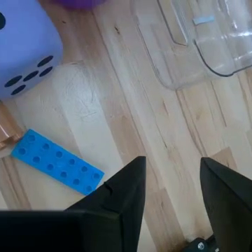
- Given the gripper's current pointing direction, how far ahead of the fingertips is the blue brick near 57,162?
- 124 millimeters
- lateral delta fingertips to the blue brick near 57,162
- 115 millimeters left
